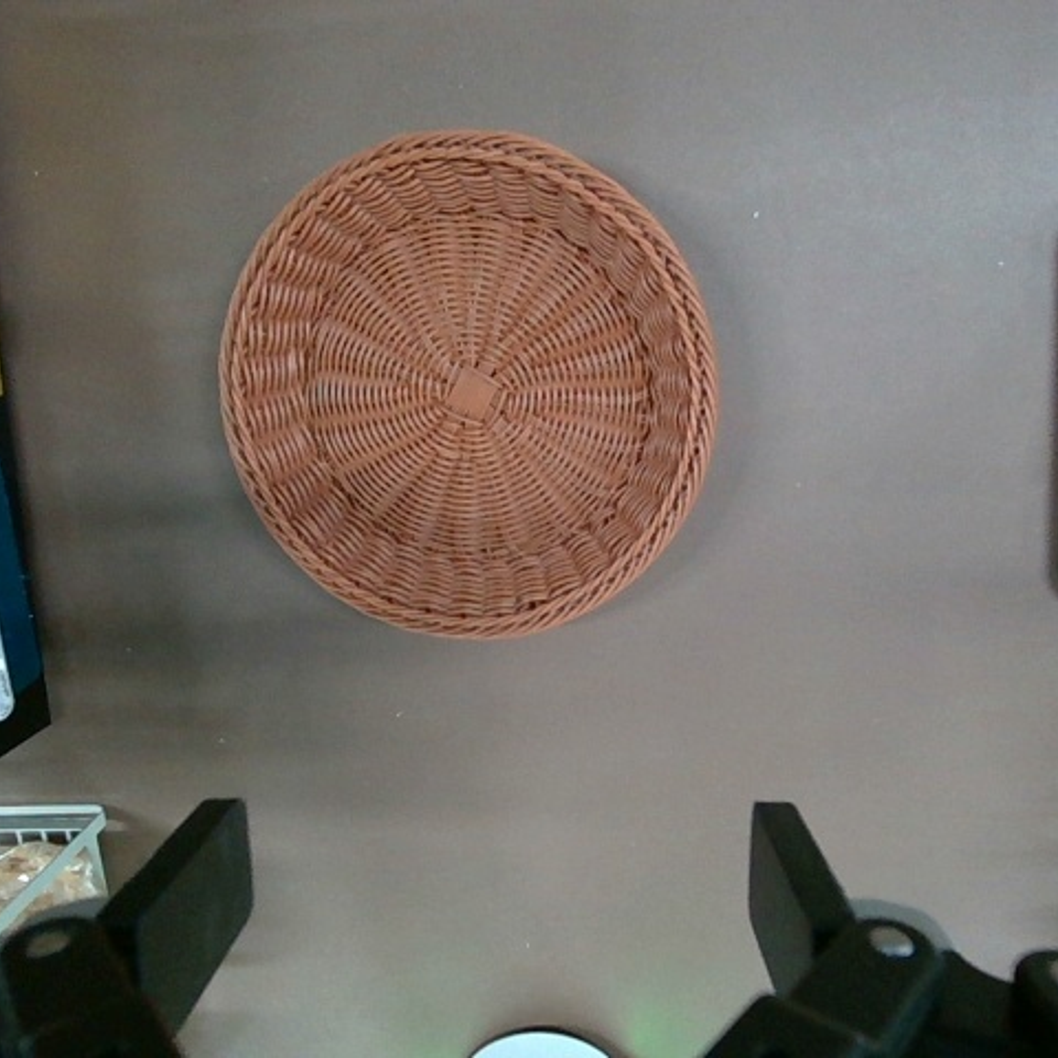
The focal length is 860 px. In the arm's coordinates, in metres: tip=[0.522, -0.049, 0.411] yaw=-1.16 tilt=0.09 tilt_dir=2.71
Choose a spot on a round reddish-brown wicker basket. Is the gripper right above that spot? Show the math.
Round reddish-brown wicker basket: at (470, 382)
Going straight down, the gripper lands at: (587, 484)
Offset right in the picture ≈ -0.072 m
Offset up in the picture ≈ 0.065 m
Picture right, in the arm's axes = (cos(yaw), sin(yaw)) = (cos(-1.16), sin(-1.16)) = (0.399, -0.917)
Picture up, in the arm's axes = (-sin(yaw), cos(yaw)) = (0.917, 0.399)
Move = offset right × picture right + offset up × picture up = -0.072 × (0.399, -0.917) + 0.065 × (0.917, 0.399) = (0.031, 0.092) m
New position = tip + move = (0.522, -0.049) + (0.031, 0.092) = (0.553, 0.043) m
Length of the move = √(0.031² + 0.092²) = 0.097 m
Lined up (within 0.02 m)? 0.097 ≥ 0.02, so no
